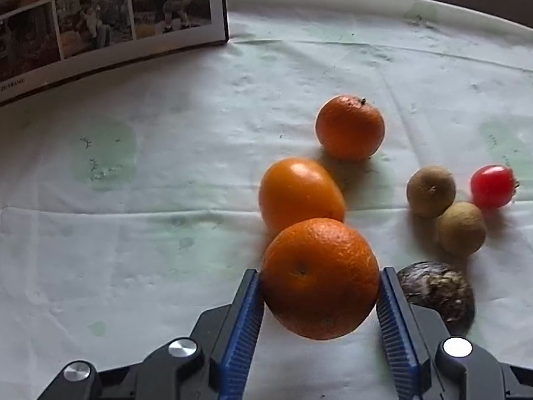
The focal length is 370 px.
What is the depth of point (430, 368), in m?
0.071
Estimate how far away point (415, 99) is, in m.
0.266
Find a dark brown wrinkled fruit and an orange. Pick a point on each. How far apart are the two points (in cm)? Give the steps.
Dark brown wrinkled fruit: at (430, 284), depth ≈ 13.6 cm
Orange: at (318, 268), depth ≈ 10.3 cm
Offset in the image plane ≈ 4.7 cm
Depth offset = 13.6 - 10.3 = 3.3 cm
Total distance = √(offset in the image plane² + depth offset²) = √(4.7² + 3.3²) = 5.7 cm
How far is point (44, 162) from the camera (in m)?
0.180
